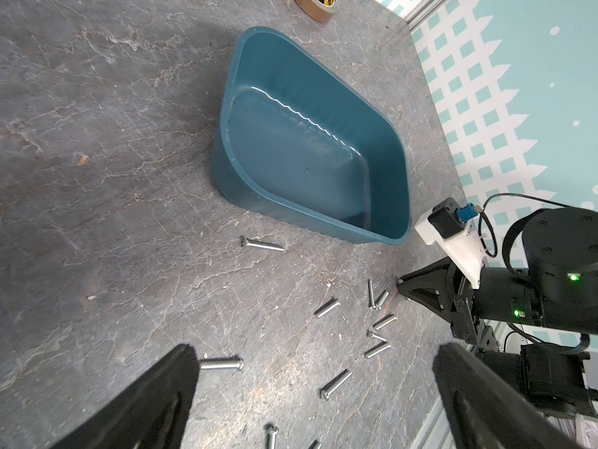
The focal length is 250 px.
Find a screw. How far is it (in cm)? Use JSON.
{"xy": [333, 385], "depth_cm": 25.4}
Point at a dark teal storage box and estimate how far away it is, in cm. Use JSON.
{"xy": [308, 152], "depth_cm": 31.2}
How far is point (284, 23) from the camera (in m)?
0.348
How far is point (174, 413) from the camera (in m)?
0.084
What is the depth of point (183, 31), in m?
0.246
